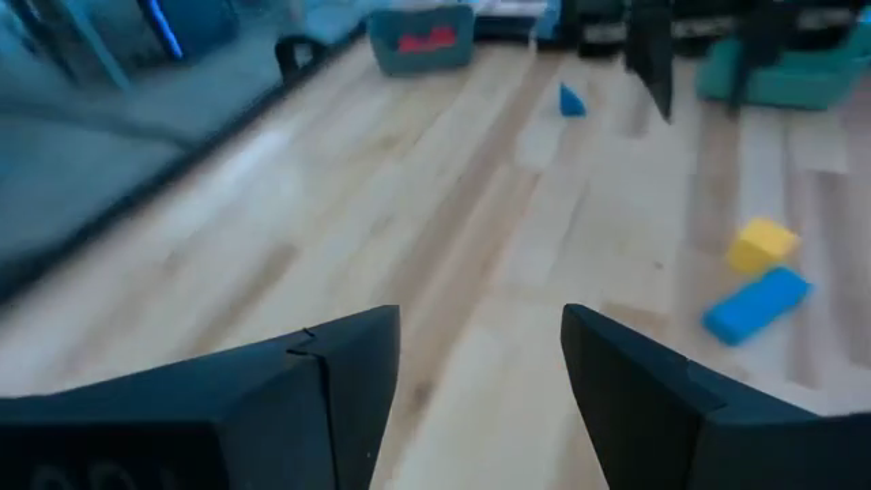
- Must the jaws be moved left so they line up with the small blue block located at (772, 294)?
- No.
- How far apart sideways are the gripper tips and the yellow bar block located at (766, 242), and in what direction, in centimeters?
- 22.9 cm right.
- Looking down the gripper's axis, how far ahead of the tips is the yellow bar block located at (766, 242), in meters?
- 0.208 m.
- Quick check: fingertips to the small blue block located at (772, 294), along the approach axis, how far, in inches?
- 7.2 in.
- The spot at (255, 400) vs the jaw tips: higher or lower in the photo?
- Lower.
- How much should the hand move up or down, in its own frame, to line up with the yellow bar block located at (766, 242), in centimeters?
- 5.0 cm down.
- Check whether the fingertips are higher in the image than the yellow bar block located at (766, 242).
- No.
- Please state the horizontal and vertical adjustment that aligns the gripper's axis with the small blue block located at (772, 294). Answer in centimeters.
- 22.4 cm right, then 8.0 cm down.
